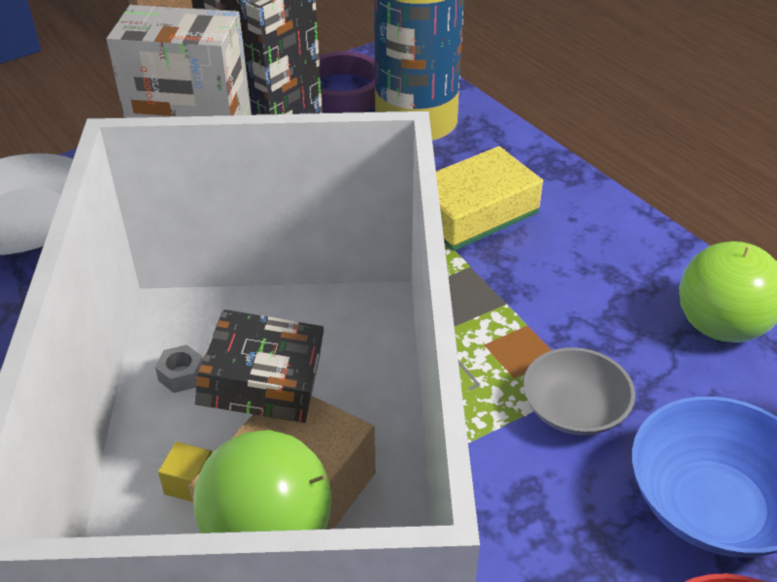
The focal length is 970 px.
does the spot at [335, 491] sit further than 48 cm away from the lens yes
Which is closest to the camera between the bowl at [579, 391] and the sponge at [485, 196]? the bowl
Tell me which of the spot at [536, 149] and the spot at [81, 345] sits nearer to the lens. the spot at [81, 345]
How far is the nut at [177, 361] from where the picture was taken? 77.3 cm
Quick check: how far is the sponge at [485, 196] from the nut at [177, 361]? 31.1 cm
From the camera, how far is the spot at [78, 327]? 66.2 cm
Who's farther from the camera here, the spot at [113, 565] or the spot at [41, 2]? the spot at [41, 2]
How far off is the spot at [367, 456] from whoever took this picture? 67.4 cm
